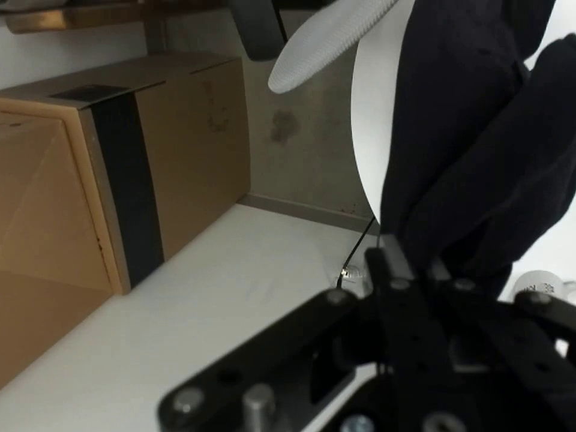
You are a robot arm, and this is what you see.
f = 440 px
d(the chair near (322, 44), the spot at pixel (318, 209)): 129.9 centimetres
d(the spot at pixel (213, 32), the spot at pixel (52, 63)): 55.8 centimetres
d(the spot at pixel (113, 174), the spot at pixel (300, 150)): 72.6 centimetres
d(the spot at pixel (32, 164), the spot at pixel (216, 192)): 68.6 centimetres
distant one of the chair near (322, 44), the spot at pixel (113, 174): the spot at pixel (113, 174)
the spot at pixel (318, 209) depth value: 173.1 centimetres
